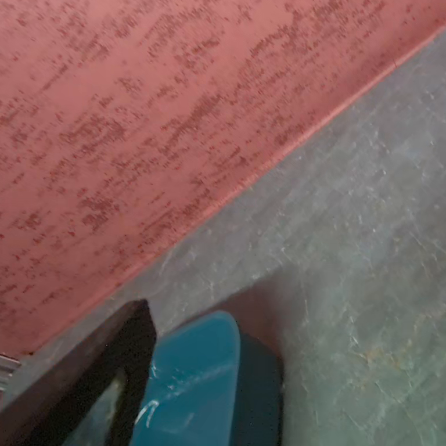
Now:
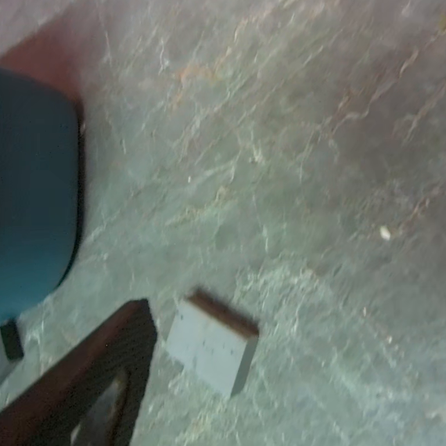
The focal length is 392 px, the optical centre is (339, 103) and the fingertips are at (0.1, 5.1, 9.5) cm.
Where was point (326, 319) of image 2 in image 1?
out of view
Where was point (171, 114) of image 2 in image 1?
[359, 394]
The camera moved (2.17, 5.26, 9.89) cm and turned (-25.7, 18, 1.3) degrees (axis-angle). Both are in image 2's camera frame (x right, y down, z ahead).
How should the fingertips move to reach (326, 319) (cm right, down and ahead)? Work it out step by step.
Same point in image 1: out of view, so can't triangulate
Estimated depth ~ 17.8 cm
Right of the camera ~ -0.6 cm
Down from the camera ~ 9.2 cm
From the fingertips = (right, down, depth) - fingertips = (-0.6, 9.2, 17.8) - (0.1, 5.1, 9.5) = (-0.7, 4.1, 8.3) cm
Would the fingertips close on that exact spot? no
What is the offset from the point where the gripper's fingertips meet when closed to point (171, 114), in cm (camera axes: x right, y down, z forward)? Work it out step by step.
Same point in image 1: (359, 394)
Lens distortion: small
Without the rotation = (359, 394) rotated by (25.7, -18, -1.3) degrees = (243, 183)
Disparity in x = 243 - 171 = 72 px
Pixels from centre = 243 - 339 = -96 px
Depth = (focal length * move right - pixels from centre * move ahead) / disparity = (392 * 2.17 - (-96) * 9.89) / 72 = (850.64 - (-949.44)) / 72 = 1800.08 / 72 = 25.0 cm
Right of the camera = (x - centre x) * depth / focal length = (171 - 339) * 25.0 / 392 = -10.7 cm
Down from the camera = (y - centre y) * depth / focal length = (114 - 103) * 25.0 / 392 = 0.7 cm
From the fingertips = (right, down, depth) - fingertips = (-10.7, 0.7, 25.0) - (0.1, 5.1, 9.5) = (-10.8, -4.4, 15.5) cm
Would the fingertips close on that exact spot? no
